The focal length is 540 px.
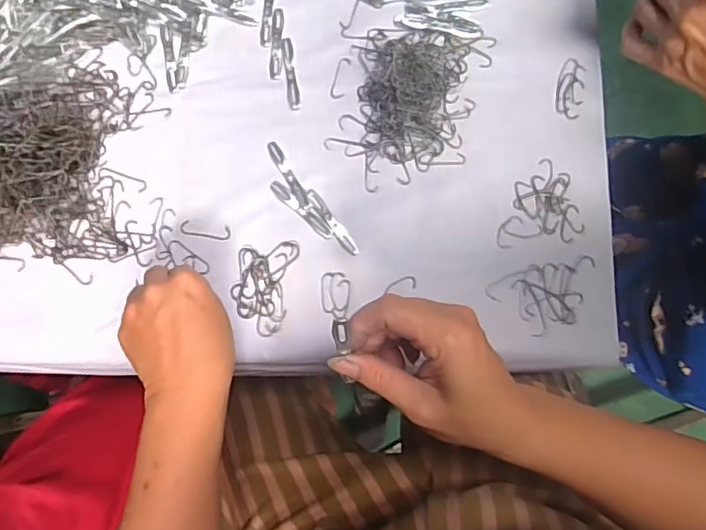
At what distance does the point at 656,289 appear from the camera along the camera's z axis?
1.806 ft

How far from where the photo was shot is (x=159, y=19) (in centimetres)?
50.3

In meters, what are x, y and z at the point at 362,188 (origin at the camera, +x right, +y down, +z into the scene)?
(0.009, -0.067, 0.480)

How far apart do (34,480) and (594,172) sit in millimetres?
616

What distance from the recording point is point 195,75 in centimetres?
49.8

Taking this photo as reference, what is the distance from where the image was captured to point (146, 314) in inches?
14.72

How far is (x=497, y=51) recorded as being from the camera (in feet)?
1.638

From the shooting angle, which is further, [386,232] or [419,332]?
[386,232]

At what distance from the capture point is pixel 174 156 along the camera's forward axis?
487 mm

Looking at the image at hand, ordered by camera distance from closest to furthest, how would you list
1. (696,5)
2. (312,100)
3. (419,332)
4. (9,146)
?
(419,332), (696,5), (9,146), (312,100)

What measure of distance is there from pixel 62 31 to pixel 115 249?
205mm

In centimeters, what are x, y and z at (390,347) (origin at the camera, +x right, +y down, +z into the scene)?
(2.3, 5.1, 33.4)

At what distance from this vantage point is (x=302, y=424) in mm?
591

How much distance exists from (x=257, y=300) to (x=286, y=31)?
0.823ft

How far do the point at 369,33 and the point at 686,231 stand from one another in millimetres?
387

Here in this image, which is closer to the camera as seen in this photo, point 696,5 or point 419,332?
point 419,332

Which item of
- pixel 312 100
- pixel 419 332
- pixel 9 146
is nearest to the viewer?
pixel 419 332

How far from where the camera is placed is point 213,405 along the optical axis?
373mm

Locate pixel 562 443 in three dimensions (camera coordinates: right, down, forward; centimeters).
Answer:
(12.5, 10.7, 32.1)

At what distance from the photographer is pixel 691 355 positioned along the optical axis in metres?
0.523

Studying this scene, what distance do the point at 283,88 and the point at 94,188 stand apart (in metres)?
0.189

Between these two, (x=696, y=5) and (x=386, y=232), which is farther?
(x=386, y=232)

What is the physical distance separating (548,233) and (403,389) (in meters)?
0.240
